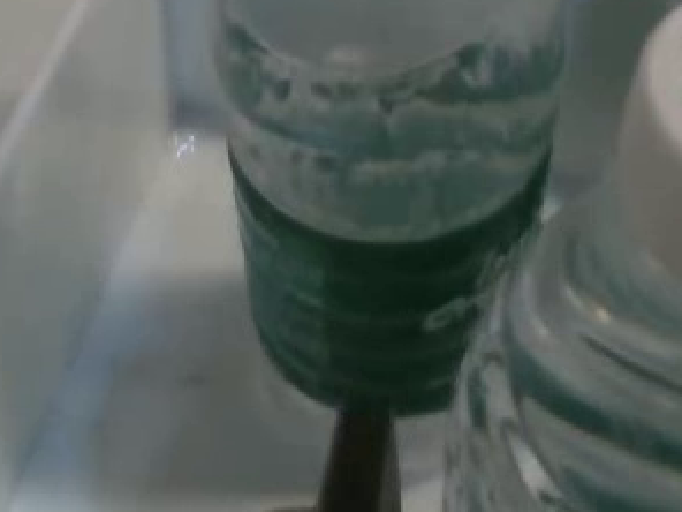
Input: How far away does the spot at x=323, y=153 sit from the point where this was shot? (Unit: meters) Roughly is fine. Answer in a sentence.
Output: The spot at x=323, y=153 lies at roughly 0.22 meters from the camera.
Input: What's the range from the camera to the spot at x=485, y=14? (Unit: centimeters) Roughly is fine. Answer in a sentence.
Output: The distance between the lens and the spot at x=485, y=14 is 21 centimeters.
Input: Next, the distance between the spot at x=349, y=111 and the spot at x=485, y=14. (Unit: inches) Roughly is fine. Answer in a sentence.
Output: A straight line from the spot at x=349, y=111 to the spot at x=485, y=14 would be 1 inch long.
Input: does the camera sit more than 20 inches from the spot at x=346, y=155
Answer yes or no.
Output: no
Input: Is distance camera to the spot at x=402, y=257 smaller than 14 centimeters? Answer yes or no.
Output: no
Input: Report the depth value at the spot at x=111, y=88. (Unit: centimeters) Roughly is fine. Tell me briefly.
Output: The spot at x=111, y=88 is at a depth of 32 centimeters.
